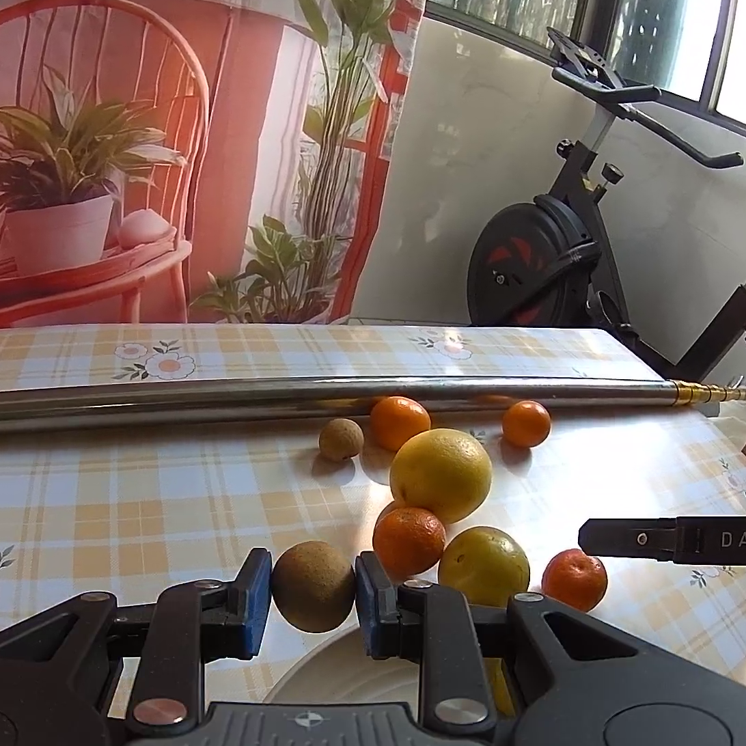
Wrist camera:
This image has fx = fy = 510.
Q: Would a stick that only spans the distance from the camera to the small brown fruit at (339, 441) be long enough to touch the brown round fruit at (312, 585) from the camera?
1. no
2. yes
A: 2
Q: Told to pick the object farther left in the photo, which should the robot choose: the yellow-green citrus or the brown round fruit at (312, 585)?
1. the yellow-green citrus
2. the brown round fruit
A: 2
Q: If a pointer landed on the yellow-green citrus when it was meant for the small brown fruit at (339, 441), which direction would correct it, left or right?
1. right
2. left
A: 2
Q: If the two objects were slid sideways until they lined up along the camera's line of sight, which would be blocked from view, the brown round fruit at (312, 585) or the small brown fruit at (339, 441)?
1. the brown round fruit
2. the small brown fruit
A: 2
